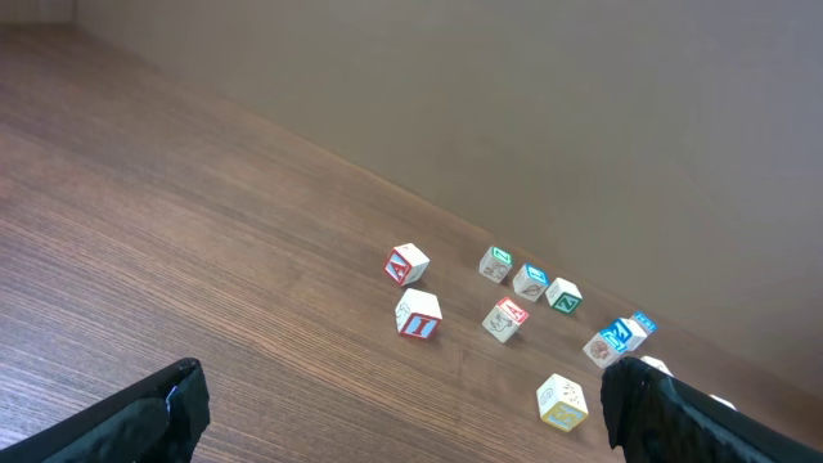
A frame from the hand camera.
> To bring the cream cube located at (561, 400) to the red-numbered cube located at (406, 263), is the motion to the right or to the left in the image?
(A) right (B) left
B
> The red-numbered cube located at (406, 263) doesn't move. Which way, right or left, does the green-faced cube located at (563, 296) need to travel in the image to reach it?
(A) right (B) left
B
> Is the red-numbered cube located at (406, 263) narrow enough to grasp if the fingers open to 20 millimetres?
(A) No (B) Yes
A
